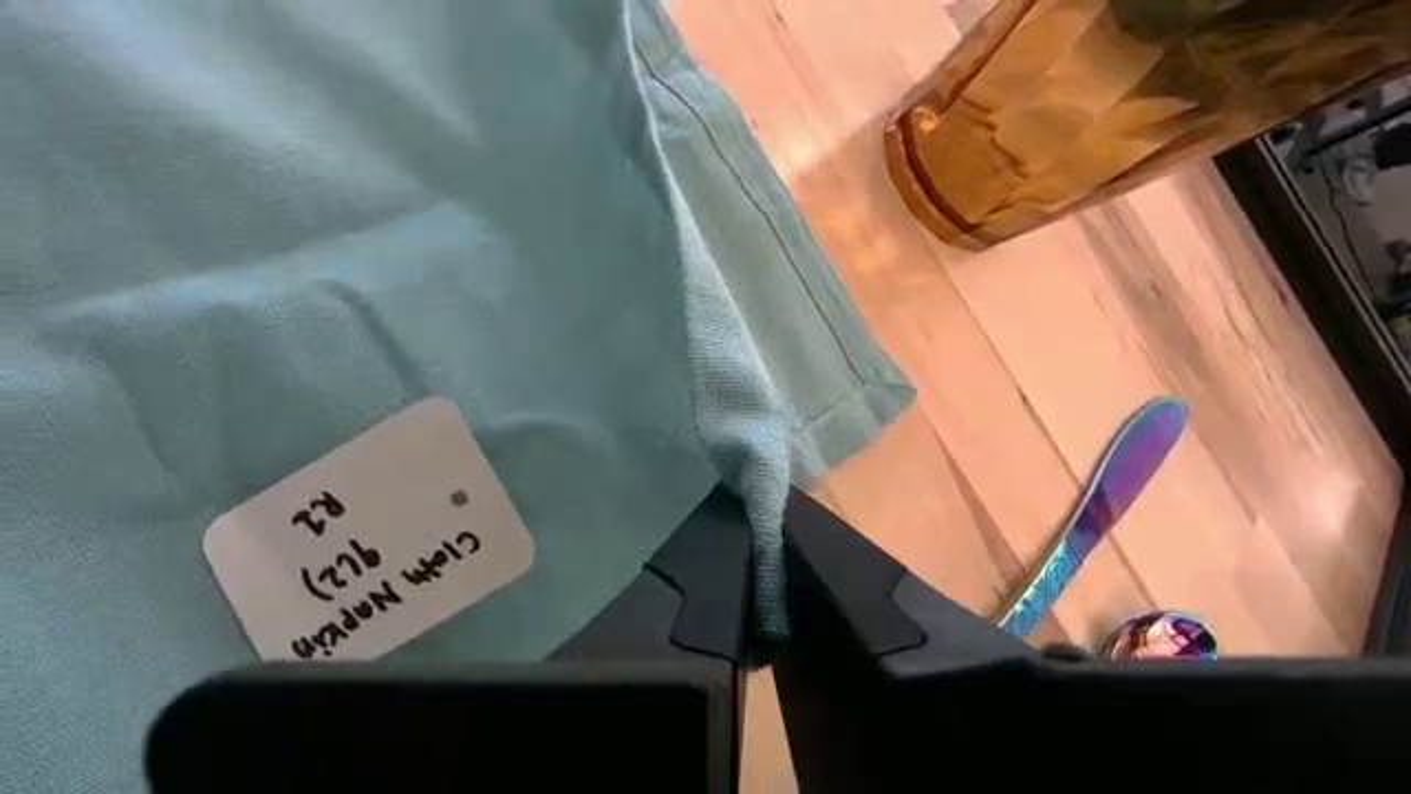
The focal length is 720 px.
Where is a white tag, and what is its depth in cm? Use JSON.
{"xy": [384, 539], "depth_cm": 13.1}
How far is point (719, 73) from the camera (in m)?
0.212
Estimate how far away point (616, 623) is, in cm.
6.4
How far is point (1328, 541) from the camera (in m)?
0.320
